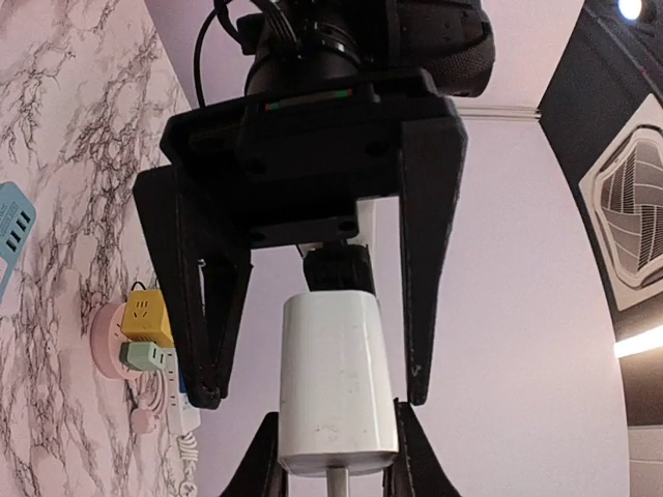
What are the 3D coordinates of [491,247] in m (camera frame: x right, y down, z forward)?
(0.380, 0.003, 0.747)

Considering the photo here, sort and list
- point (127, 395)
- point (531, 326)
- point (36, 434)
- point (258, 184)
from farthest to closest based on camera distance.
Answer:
point (531, 326)
point (127, 395)
point (36, 434)
point (258, 184)

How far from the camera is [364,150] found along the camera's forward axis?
110 millimetres

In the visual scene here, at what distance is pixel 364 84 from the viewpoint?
0.347 feet

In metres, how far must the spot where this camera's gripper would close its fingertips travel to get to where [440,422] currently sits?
0.62

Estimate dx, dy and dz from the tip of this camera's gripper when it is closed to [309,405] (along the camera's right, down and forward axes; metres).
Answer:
(-0.004, -0.017, -0.021)

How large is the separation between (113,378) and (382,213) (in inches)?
24.56

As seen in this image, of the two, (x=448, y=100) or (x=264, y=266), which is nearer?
(x=448, y=100)

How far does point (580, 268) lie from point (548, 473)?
48.2 centimetres

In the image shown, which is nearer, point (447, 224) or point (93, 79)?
point (447, 224)

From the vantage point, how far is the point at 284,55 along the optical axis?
135mm

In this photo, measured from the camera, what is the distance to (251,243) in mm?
161

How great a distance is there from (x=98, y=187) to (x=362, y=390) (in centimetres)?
45.3

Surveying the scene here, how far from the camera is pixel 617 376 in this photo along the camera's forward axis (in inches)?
23.57

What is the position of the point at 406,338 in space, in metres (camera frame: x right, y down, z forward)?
(0.022, 0.024, 0.091)

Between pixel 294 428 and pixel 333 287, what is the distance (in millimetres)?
126

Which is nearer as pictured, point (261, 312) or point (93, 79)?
point (93, 79)

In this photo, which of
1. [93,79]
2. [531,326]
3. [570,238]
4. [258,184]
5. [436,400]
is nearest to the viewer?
[258,184]

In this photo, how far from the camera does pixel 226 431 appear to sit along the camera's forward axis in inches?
23.97

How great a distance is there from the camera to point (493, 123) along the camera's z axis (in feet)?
2.98

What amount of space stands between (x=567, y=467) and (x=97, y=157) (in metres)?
1.01

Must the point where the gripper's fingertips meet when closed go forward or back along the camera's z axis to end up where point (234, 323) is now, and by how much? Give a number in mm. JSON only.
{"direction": "forward", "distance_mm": 39}

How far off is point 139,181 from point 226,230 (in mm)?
42

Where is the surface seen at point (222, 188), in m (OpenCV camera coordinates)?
(-0.041, -0.024, 0.141)

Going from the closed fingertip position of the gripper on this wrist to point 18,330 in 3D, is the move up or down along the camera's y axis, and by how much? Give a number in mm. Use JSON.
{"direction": "down", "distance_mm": 26}

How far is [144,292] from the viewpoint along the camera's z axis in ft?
1.35

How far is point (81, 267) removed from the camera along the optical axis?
355 millimetres
